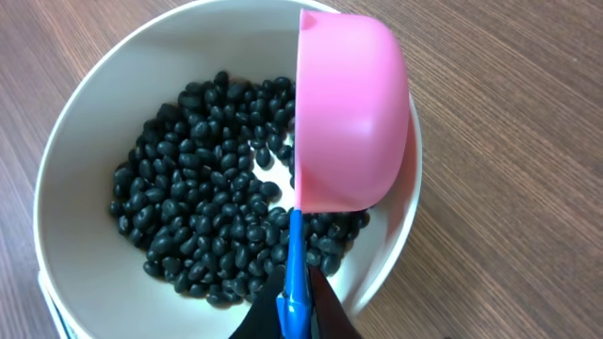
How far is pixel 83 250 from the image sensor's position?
145mm

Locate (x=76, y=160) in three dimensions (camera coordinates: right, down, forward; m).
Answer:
(-0.113, -0.004, 0.154)

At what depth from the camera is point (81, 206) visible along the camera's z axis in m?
0.153

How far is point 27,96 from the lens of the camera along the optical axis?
1.004ft

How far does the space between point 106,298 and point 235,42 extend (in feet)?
0.463

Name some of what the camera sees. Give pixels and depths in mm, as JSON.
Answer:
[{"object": "pink scoop", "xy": [349, 112], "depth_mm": 89}]

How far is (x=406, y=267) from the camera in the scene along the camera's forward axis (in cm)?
19.3

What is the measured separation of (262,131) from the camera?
185 mm

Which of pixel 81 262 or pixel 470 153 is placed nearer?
pixel 81 262

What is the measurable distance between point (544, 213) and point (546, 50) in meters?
0.122

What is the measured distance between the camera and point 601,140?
0.640 ft

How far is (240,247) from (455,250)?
5.23 inches

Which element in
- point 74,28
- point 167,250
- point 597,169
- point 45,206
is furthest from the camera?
point 74,28

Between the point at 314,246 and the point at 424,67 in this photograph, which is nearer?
the point at 314,246

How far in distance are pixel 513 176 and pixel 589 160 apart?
0.046m

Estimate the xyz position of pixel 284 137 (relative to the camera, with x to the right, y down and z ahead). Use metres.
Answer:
(-0.009, -0.019, 0.184)

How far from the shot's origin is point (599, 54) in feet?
0.699

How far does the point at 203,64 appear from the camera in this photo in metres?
0.174
